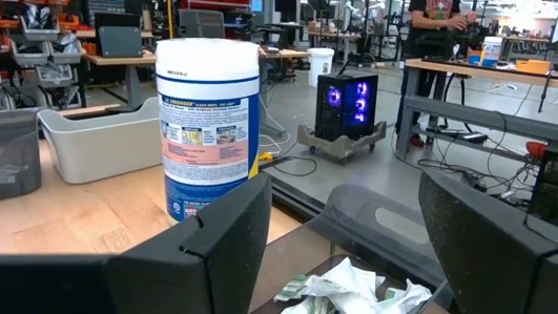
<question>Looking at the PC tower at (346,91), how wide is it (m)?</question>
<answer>Around 0.443 meters, I'd say.</answer>
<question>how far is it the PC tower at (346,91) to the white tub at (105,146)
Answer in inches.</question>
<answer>Roughly 76.7 inches.</answer>
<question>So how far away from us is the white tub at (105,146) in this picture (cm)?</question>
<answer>49.3 centimeters or so.</answer>
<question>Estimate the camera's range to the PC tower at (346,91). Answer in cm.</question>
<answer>Depth: 234.5 centimeters.</answer>
